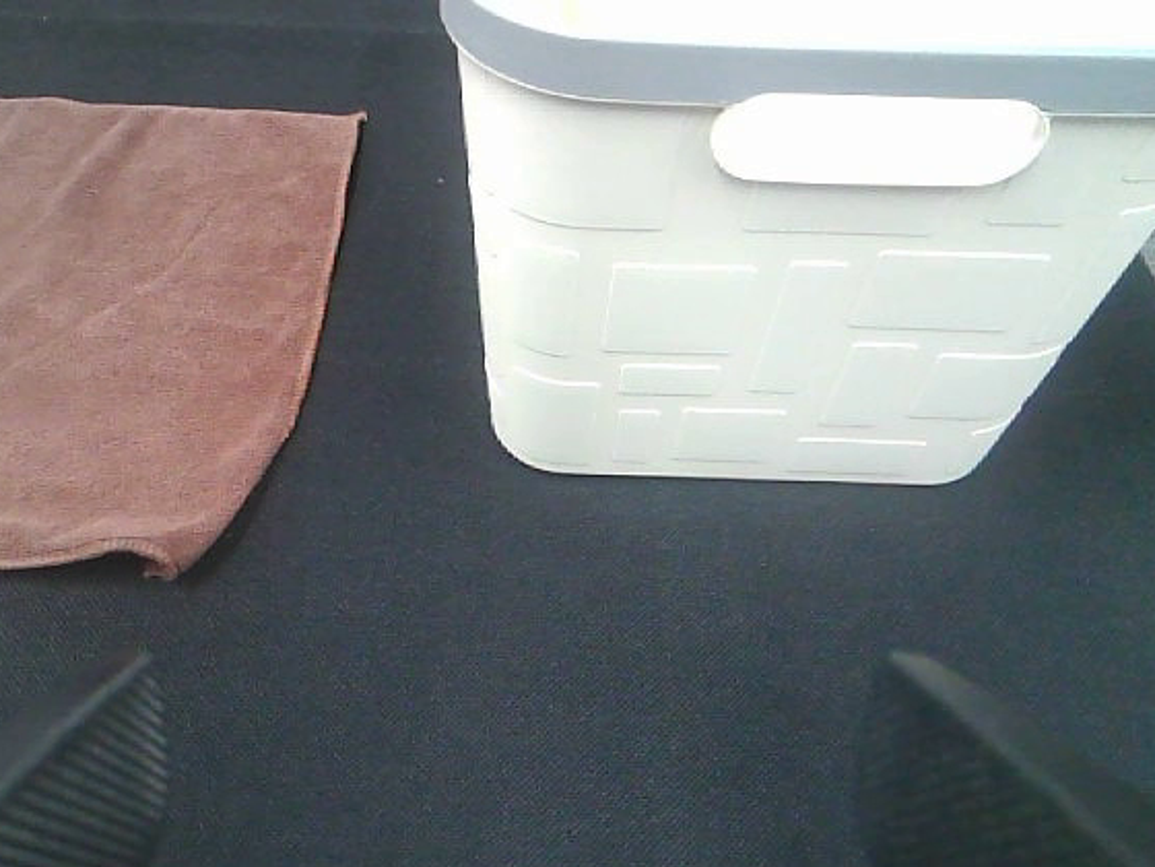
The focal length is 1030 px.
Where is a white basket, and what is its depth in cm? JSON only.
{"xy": [782, 310], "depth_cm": 33.8}
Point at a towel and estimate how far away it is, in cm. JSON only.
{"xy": [71, 318], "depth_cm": 46.6}
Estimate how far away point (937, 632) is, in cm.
37.6
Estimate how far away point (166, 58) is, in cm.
59.4
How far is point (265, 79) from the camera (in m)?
0.584
